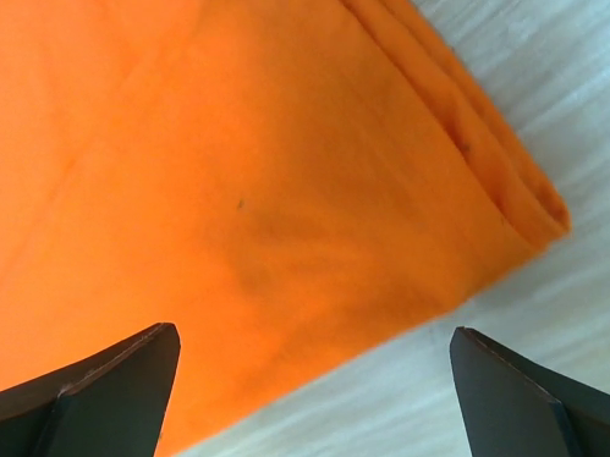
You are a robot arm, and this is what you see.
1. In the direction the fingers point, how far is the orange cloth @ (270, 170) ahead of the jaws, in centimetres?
Still 5.1cm.
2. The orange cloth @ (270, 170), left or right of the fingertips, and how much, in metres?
From here, 0.014m to the left.
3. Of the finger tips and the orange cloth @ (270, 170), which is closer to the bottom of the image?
The finger tips are closer to the bottom edge than the orange cloth @ (270, 170).
